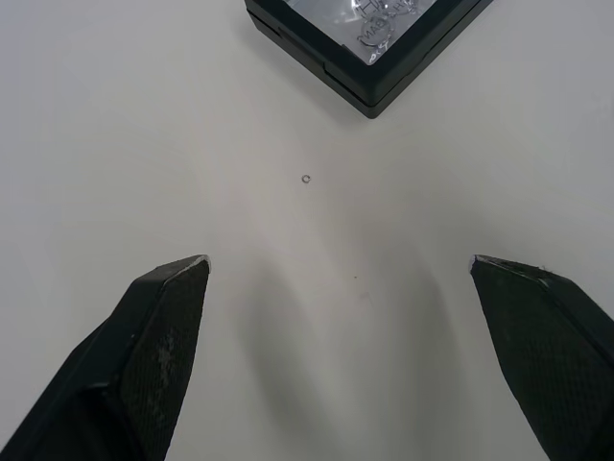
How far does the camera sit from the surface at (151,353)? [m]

Around 0.063 m.

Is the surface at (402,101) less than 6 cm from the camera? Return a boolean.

False

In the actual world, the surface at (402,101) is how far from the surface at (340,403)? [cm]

It's about 10.8 cm.

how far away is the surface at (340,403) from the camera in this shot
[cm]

It's 12.1 cm away.

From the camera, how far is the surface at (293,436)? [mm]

Around 121 mm.

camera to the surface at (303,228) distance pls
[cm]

It's about 13.7 cm away.

